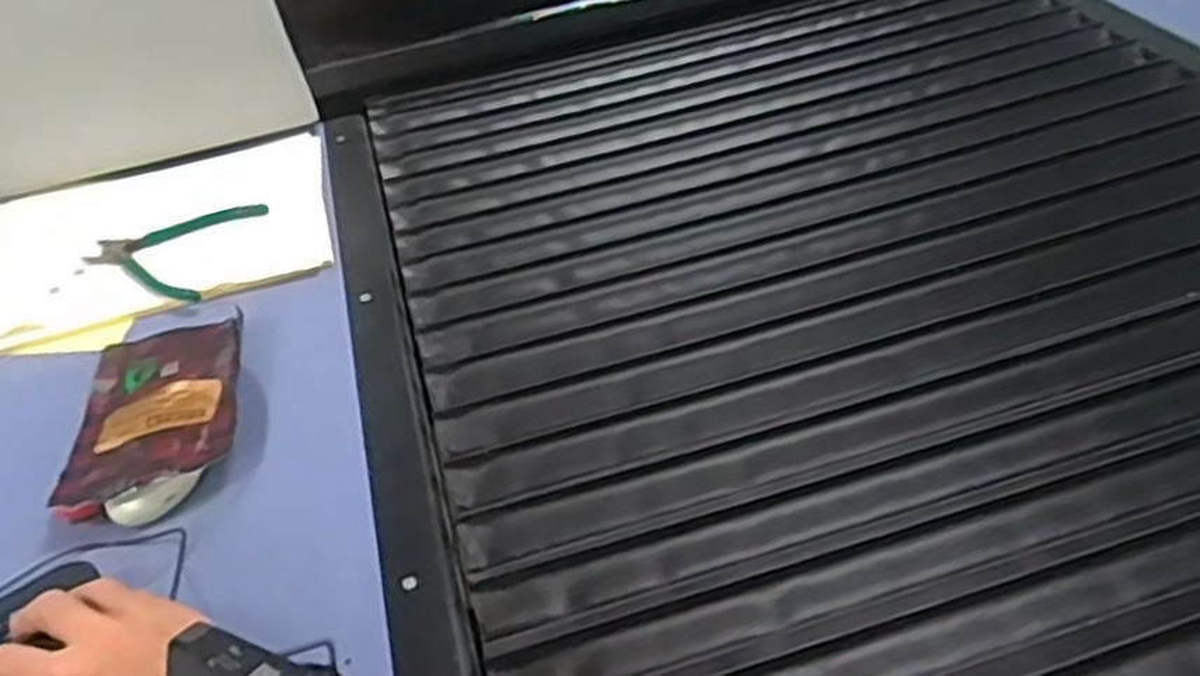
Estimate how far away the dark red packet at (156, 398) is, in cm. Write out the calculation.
Opposite edges: (240, 313), (49, 506)
Real size parallel to the image plane ~ 19.0 cm
Size in pixels = sqrt((240 - 49)**2 + (506 - 313)**2) = 272 px
Focal length ~ 950 px
Depth = focal length * real size / size in pixels = 950 * 19.0 / 272 = 66.4 cm
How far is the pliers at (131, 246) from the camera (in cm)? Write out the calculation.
Opposite edges: (81, 259), (268, 213)
Real size parallel to the image plane ~ 16.2 cm
Size in pixels = sqrt((268 - 81)**2 + (259 - 213)**2) = 193 px
Depth = focal length * real size / size in pixels = 950 * 16.2 / 193 = 79.7 cm
